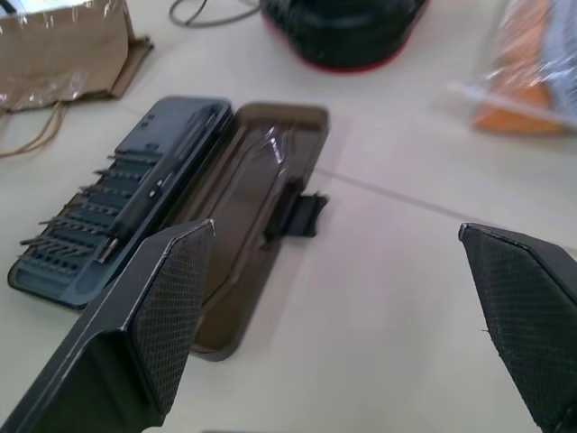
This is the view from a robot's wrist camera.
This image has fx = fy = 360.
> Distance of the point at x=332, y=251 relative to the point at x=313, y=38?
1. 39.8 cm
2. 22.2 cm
2. 22.2 cm
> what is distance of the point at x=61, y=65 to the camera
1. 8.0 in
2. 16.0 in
2. 16.0 in
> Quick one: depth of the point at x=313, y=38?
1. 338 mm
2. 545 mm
1. 338 mm
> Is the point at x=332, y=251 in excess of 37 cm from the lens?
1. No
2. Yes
1. No
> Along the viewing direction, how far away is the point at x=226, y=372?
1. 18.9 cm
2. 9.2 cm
1. 18.9 cm
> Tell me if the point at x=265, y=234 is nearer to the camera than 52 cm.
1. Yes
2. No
1. Yes
